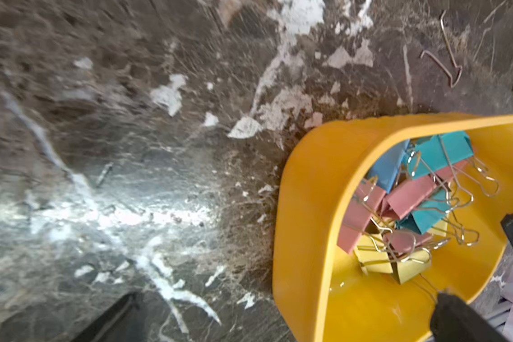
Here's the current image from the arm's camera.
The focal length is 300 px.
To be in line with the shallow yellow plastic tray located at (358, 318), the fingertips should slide 5.5cm right.
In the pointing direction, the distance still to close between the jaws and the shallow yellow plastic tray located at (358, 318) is 9.3cm.
